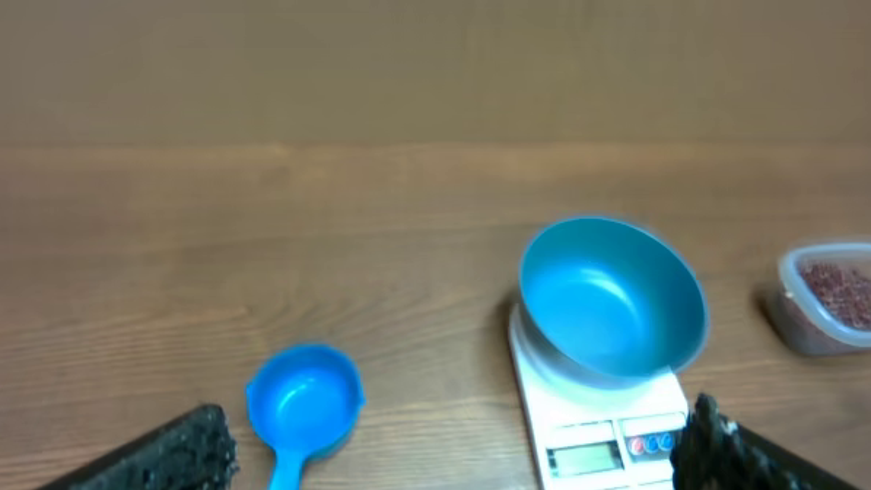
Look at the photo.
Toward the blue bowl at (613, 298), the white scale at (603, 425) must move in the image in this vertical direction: up.
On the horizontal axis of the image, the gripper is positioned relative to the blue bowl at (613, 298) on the left.
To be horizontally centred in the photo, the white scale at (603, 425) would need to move left.
